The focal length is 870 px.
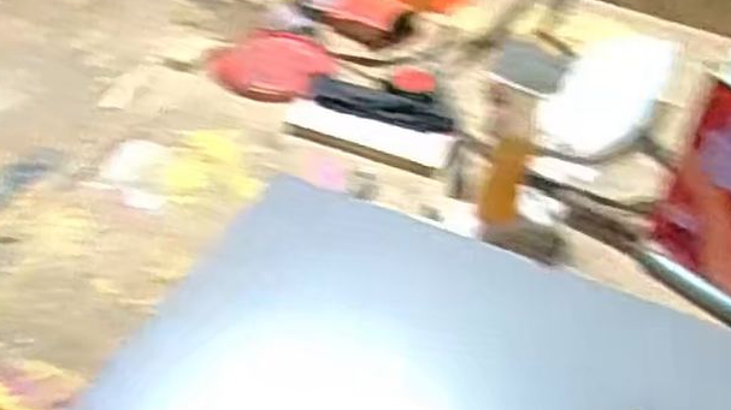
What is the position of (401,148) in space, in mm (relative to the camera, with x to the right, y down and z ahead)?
(49, -77, 1191)

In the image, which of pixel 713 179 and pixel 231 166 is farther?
pixel 231 166

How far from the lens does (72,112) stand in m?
1.175

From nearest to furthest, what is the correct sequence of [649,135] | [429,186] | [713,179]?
[713,179] → [429,186] → [649,135]

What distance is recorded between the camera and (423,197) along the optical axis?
1117 mm

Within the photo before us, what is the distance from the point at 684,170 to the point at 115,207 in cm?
68.5

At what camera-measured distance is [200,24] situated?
4.626 ft

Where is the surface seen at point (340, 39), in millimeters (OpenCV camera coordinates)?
(-42, -272, 1439)

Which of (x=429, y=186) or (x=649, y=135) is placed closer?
(x=429, y=186)

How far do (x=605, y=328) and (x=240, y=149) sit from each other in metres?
0.527

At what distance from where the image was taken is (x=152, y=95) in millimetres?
1238

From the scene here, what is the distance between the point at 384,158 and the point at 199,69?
33.8 centimetres

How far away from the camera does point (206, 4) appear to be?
57.32 inches

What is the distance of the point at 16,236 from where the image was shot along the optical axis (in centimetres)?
98.2

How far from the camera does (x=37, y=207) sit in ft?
3.366

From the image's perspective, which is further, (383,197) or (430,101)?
(430,101)

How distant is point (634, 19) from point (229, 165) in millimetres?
831

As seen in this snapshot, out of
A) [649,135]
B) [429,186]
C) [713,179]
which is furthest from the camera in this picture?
[649,135]

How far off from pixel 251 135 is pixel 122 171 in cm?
18.8

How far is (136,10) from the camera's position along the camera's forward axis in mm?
1419

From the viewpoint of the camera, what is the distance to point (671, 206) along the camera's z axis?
1.080 metres

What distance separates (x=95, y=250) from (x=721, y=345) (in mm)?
737

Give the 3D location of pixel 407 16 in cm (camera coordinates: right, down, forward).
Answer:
(6.8, -30.7, 142.9)
